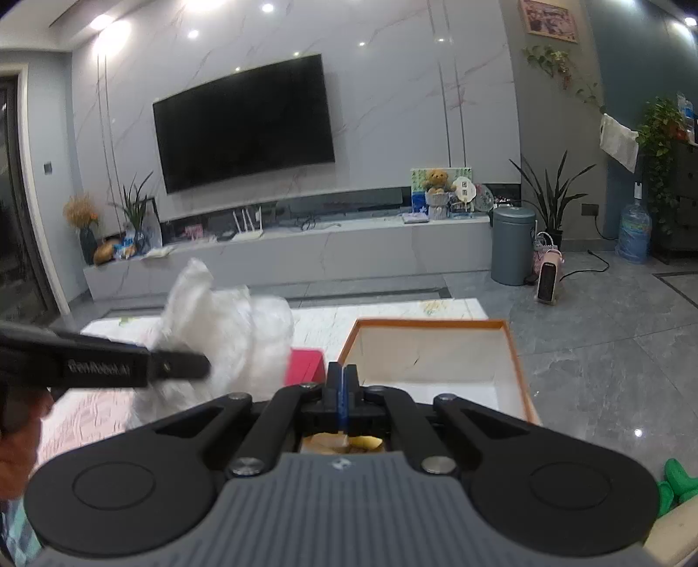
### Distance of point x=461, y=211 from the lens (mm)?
1782 millimetres from the camera.

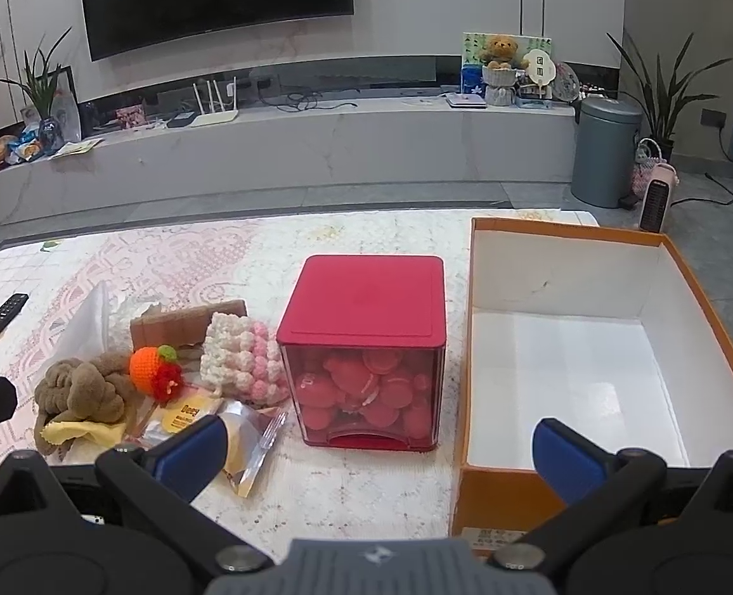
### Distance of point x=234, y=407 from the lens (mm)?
362 millimetres from the camera.

